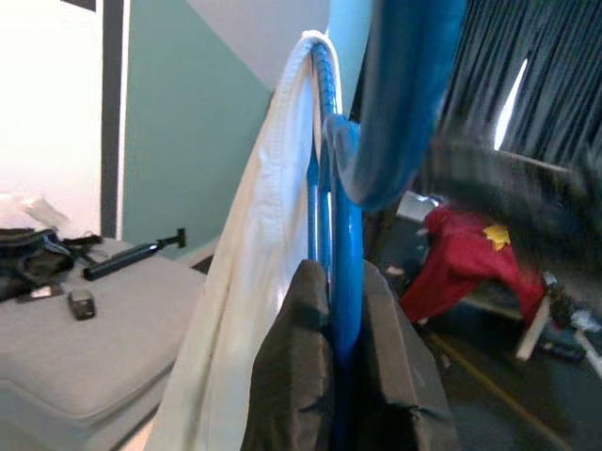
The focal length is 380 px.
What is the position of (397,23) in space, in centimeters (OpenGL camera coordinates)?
(2.1, 4.5, -8.3)

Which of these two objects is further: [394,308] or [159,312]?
[159,312]

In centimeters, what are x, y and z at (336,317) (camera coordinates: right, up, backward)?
(0.6, -1.6, -6.8)

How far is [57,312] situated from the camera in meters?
0.753

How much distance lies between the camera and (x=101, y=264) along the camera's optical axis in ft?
2.798

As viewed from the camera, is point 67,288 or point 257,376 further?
point 67,288

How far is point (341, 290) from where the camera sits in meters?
0.069

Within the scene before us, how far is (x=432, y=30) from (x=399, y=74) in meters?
0.012

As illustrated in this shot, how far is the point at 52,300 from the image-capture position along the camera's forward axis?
0.782 metres

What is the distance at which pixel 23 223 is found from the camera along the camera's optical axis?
0.893m

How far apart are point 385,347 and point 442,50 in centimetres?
6.5

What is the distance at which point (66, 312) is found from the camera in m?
0.756

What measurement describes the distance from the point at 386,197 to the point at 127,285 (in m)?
0.886

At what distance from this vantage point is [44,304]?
766 mm

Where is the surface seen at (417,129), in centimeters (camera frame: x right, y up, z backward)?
(2.5, 2.2, -8.4)

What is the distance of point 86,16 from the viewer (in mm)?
1070

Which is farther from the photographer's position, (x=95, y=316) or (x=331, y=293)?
(x=95, y=316)

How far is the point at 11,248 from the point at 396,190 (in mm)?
906

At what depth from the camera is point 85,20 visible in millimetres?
1071

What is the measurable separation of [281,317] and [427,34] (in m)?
0.068

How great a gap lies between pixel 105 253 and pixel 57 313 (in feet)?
0.683
